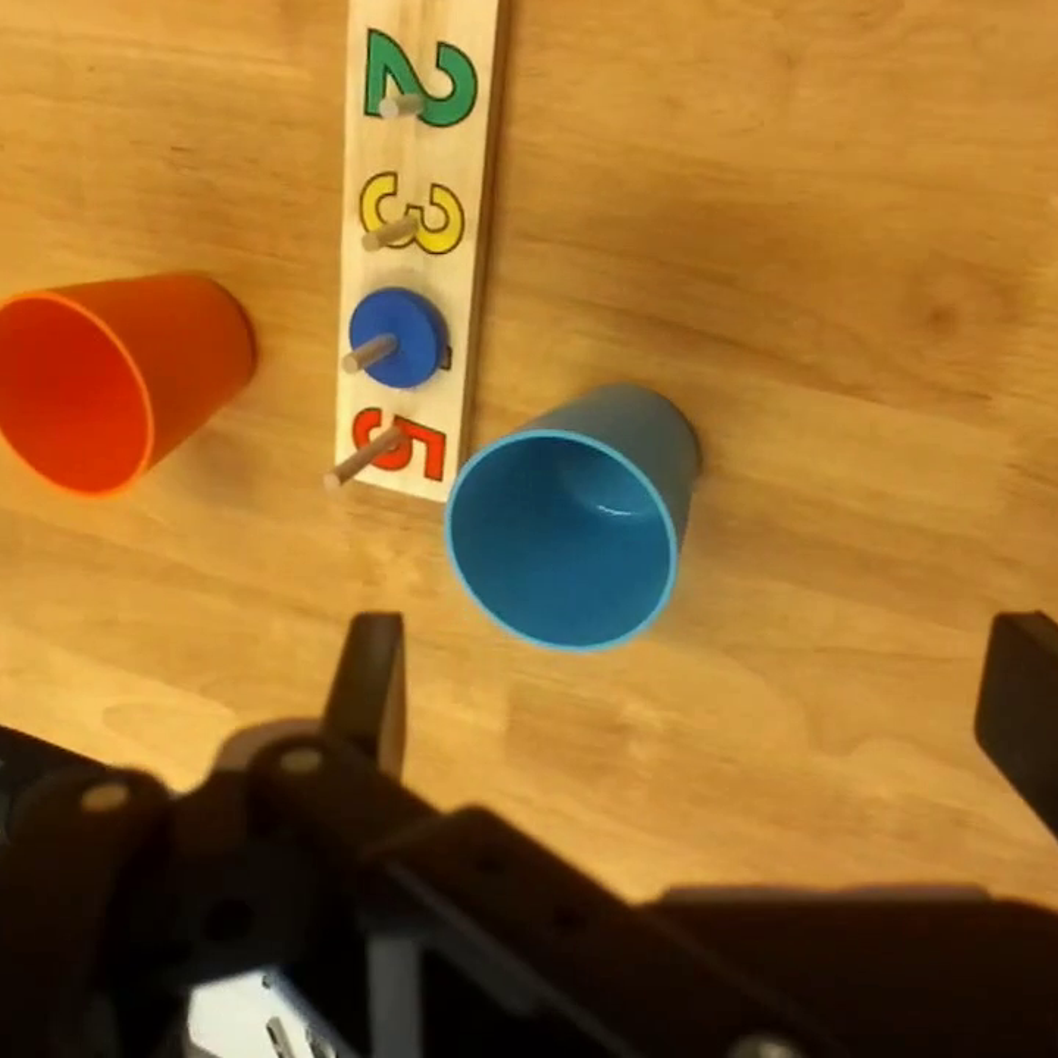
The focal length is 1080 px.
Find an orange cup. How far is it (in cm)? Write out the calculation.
Location: (84, 416)
Edges: (105, 280), (133, 481)
Apparent size = √((133 - 105)² + (481 - 280)²) = 203 px
Physical size ≈ 7.3 cm
Distance = focal length × physical size / apparent size = 1080 × 7.3 / 203 = 38.8 cm
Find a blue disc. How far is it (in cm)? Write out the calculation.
Location: (397, 313)
Edges: (371, 293), (426, 379)
Apparent size = √((426 - 371)² + (379 - 293)²) = 102 px
Physical size ≈ 3.7 cm
Distance = focal length × physical size / apparent size = 1080 × 3.7 / 102 = 39.2 cm
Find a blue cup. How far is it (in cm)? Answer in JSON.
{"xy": [567, 504], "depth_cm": 41.9}
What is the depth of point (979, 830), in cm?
42.5
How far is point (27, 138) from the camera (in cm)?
44.9
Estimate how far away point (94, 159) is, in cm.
44.1
